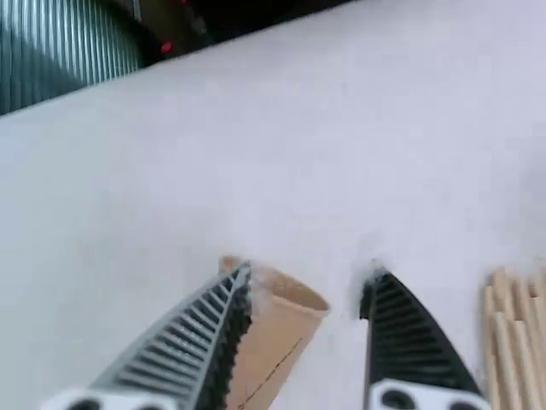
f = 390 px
Please give distance of the toppled paper cup near (275, 336) from point (488, 201). Report lengths in inches. Return JSON.

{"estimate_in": 6.4}

How far apart are point (306, 120) and point (421, 16) in real space, point to point, in inches? Return JSON.

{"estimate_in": 4.1}

Where along the depth axis is point (488, 201), counting from the camera, in inches? Return JSON.

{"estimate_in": 9.6}

I'm wondering how far point (179, 383) is from point (299, 338). Report lengths in inches. Return JSON.

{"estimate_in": 7.2}

How far off is the toppled paper cup near (275, 336) from whoever took this picture, in inches? Return JSON.

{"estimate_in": 10.2}

Estimate the camera's range to point (539, 29). Report lengths in inches. Return JSON.

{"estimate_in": 9.8}

